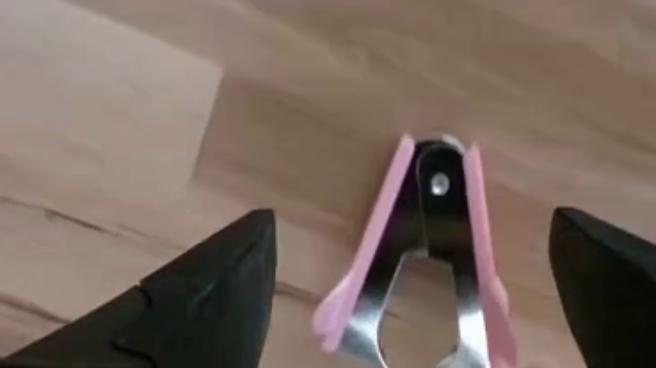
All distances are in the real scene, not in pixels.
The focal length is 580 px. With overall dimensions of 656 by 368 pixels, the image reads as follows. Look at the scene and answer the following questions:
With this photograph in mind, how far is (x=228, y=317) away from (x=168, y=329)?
0.016 metres

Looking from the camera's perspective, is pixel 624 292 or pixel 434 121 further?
pixel 434 121

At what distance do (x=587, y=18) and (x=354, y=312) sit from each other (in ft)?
0.299

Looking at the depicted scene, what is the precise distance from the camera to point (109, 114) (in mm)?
157

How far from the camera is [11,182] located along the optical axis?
173mm

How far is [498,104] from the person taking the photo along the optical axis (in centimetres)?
13.4

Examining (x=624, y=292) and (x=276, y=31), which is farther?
(x=276, y=31)

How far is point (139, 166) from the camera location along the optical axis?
16.2 cm

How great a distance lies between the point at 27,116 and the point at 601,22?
151 mm

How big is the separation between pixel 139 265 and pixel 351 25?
0.095 meters

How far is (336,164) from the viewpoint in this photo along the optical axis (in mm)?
149

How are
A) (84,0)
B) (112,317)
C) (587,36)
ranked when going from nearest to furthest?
(112,317) → (587,36) → (84,0)

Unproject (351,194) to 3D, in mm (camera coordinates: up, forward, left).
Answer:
(-2, 151, -6)

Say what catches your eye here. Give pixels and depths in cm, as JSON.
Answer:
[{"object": "pink staple remover", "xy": [441, 224], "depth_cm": 13.9}]

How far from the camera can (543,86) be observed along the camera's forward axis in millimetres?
131

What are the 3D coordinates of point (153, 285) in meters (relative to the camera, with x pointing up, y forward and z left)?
(-0.013, 0.078, 0.022)

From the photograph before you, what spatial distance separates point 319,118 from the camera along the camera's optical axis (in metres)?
0.145

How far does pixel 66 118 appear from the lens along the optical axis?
0.161 meters
